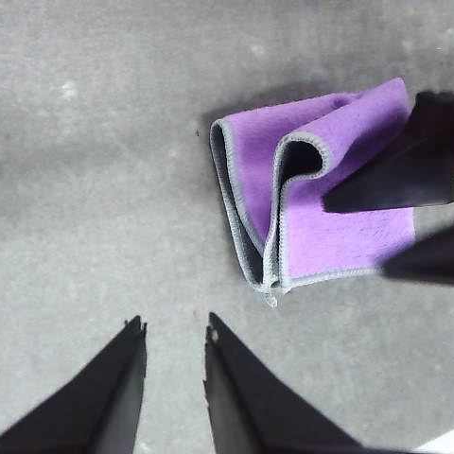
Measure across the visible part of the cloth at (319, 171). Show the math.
True size ≈ 12.0 cm
Endpoints: (304, 100), (343, 275)
Apparent size = sqrt((343 - 304)^2 + (275 - 100)^2) = 179 px
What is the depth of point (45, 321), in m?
0.24
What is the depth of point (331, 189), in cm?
23.7
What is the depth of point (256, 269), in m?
0.28
